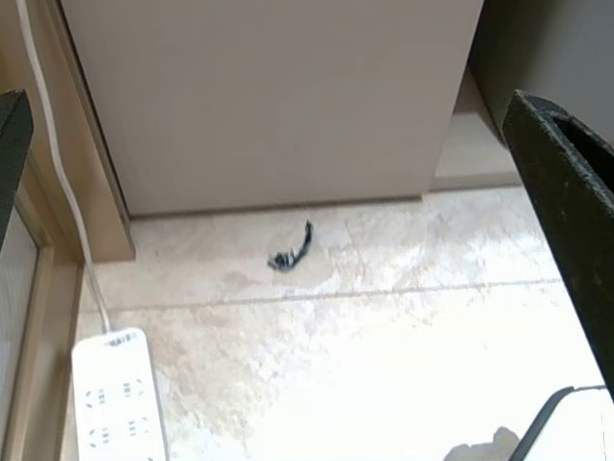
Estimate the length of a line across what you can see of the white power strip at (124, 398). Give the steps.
True size ≈ 8.5 cm
Edge pixels: (75, 403), (156, 395)
Apparent size = √((156 − 75)² + (403 − 395)²) = 81 px
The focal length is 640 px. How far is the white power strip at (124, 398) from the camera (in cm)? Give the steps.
Distance from the camera = focal length × true size / apparent size = 640 × 8.5 / 81 = 67.2 cm
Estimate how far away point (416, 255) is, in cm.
78.1
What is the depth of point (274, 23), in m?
0.59
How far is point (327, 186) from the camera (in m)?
0.79
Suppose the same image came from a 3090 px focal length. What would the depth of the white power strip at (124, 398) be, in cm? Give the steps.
Distance from the camera = focal length × true size / apparent size = 3090 × 8.5 / 81 = 324.3 cm
